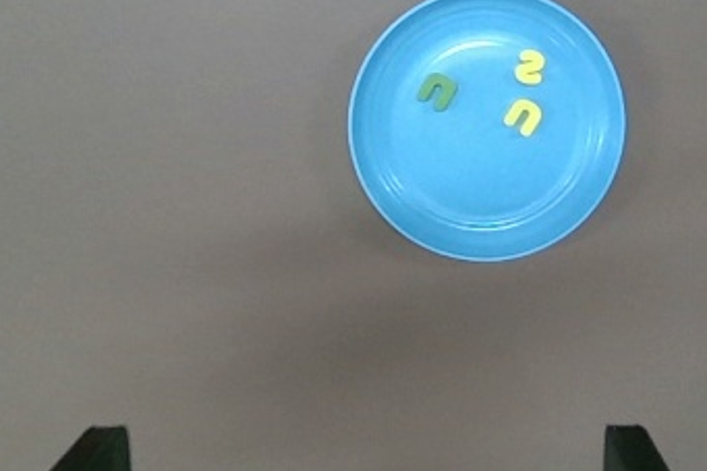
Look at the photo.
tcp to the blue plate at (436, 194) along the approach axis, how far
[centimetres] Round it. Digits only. 43
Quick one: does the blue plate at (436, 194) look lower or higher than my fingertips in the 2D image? higher
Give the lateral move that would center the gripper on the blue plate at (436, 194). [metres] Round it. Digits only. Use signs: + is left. -0.02
